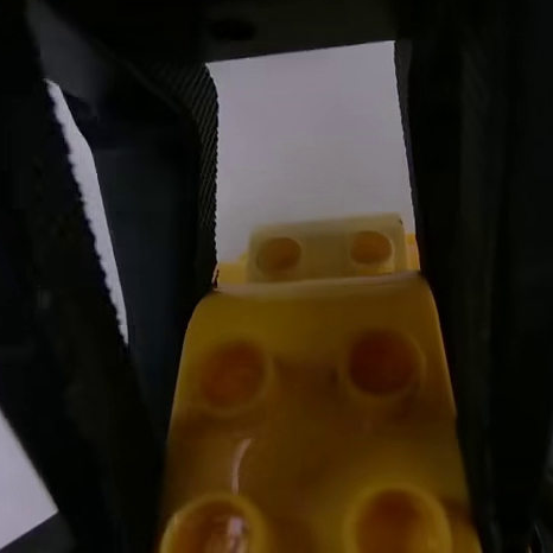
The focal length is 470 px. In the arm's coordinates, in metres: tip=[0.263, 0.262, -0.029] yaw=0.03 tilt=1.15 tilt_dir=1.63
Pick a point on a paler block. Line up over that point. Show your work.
Paler block: at (324, 247)
Spot straight below the gripper: (349, 444)
Offset right in the picture ≈ -0.002 m
Offset up in the picture ≈ 0.024 m
Picture right, in the arm's axes = (cos(yaw), sin(yaw)) = (cos(0.03), sin(0.03)) = (1.000, 0.030)
Picture up, in the arm's axes = (-sin(yaw), cos(yaw)) = (-0.030, 1.000)
Move = offset right × picture right + offset up × picture up = -0.002 × (1.000, 0.030) + 0.024 × (-0.030, 1.000) = (-0.003, 0.024) m
Goal = tip + move = (0.263, 0.262) + (-0.003, 0.024) = (0.260, 0.286) m
Distance to move = √((-0.003)² + 0.024²) = 0.024 m
Already lined up (within 0.02 m)? 0.024 ≥ 0.02, so no
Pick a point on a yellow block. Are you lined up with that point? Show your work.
Yellow block: at (307, 445)
Spot straight below the gripper: (349, 444)
Offset right in the picture ≈ -0.002 m
Offset up in the picture ≈ -0.015 m
Picture right, in the arm's axes = (cos(yaw), sin(yaw)) = (cos(0.03), sin(0.03)) = (1.000, 0.030)
Picture up, in the arm's axes = (-sin(yaw), cos(yaw)) = (-0.030, 1.000)
Move = offset right × picture right + offset up × picture up = -0.002 × (1.000, 0.030) + (-0.015) × (-0.030, 1.000) = (-0.002, -0.015) m
Goal = tip + move = (0.263, 0.262) + (-0.002, -0.015) = (0.261, 0.247) m
Distance to move = √((-0.002)² + (-0.015)²) = 0.015 m
Lined up (within 0.02 m)? 0.015 < 0.02, so yes
